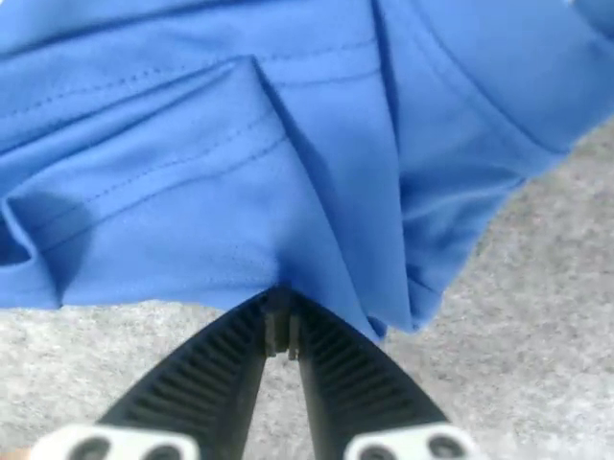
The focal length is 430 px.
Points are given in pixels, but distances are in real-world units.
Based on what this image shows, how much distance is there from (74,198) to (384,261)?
9.0cm

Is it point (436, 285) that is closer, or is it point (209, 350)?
point (209, 350)

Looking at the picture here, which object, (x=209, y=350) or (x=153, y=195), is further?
(x=153, y=195)

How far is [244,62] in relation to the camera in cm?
10.3

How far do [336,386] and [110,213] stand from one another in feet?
0.267

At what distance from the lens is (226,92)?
0.344ft

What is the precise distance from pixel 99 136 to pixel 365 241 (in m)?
0.076

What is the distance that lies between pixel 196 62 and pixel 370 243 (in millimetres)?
64

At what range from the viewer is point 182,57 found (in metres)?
0.103

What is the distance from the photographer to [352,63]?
0.101 metres

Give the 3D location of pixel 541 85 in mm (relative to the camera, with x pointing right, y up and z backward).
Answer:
(51, 33, -99)

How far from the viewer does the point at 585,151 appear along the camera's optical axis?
108 millimetres

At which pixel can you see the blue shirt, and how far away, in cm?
(239, 144), 11.0 cm

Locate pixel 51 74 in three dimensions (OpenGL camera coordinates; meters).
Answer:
(-0.065, 0.038, -0.106)

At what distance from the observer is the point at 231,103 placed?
0.106 metres

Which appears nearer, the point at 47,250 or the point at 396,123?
the point at 396,123

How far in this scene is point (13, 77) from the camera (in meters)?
0.107

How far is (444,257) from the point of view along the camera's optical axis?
0.394 ft
